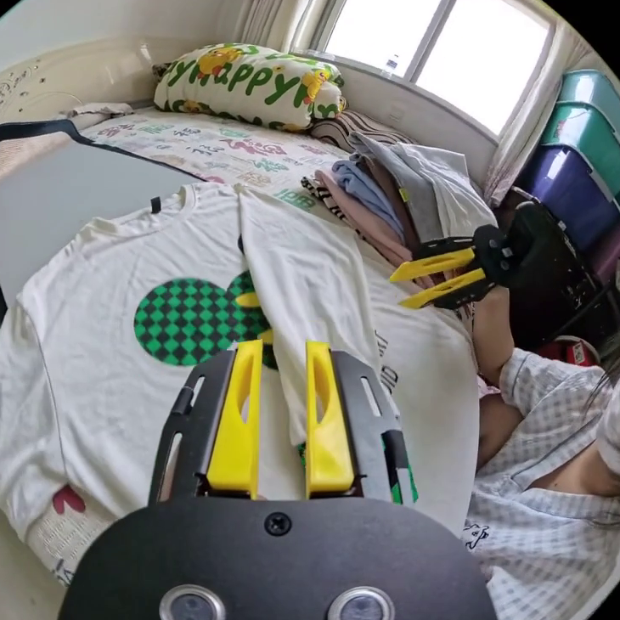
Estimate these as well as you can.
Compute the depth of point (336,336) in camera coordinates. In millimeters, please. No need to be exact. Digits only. 301
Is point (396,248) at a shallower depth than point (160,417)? Nope.
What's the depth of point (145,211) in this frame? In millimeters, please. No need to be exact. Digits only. 359
